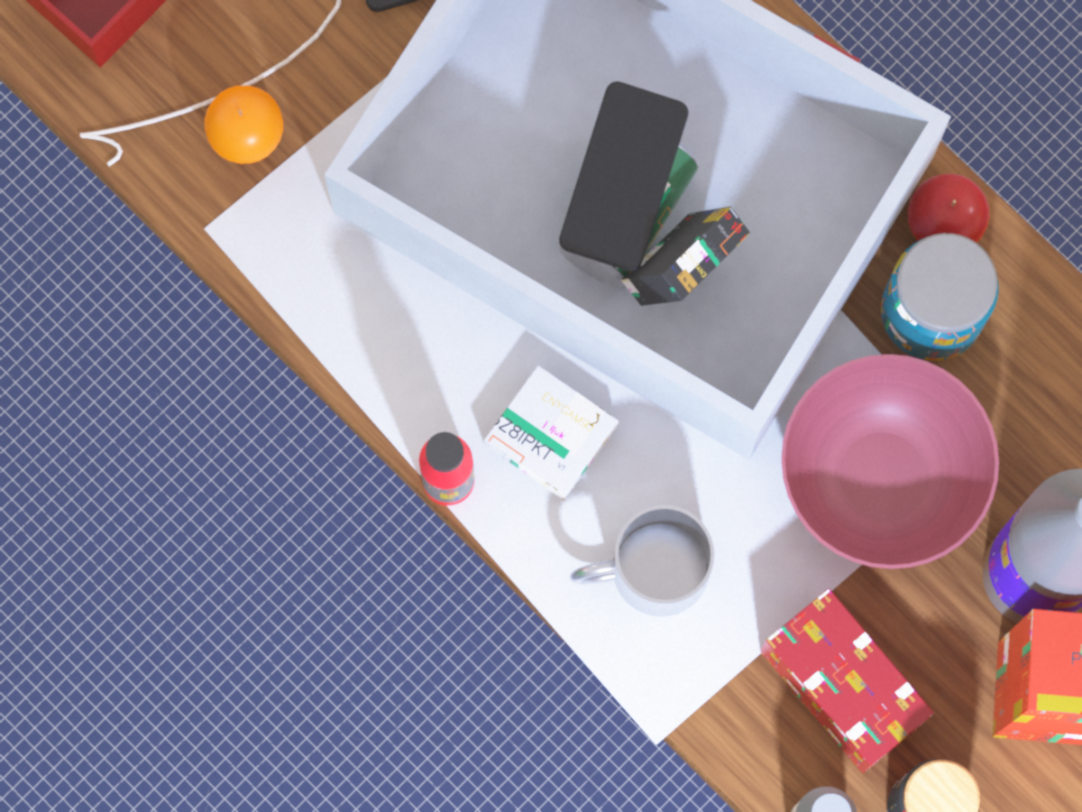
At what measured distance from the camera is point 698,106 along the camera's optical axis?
2.818 metres

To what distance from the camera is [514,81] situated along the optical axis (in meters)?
2.822

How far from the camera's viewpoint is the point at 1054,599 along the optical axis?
2.588 metres

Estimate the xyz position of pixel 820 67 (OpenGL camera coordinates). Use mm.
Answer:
(225, 272, -2723)

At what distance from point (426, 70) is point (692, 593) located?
48.1cm

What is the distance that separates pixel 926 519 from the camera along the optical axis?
274.3cm

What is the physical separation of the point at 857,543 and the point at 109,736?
3.562ft

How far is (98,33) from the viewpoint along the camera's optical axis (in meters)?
2.773

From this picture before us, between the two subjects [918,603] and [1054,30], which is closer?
[918,603]

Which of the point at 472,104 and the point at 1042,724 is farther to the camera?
the point at 472,104

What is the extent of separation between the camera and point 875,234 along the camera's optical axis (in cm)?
267.7

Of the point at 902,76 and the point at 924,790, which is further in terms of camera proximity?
the point at 902,76

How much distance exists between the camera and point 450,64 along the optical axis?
2.825m

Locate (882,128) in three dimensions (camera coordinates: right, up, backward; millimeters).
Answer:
(280, 227, -2777)

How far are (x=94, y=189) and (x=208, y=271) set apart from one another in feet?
2.874

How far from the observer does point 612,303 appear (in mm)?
2785

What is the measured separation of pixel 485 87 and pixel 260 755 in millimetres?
969
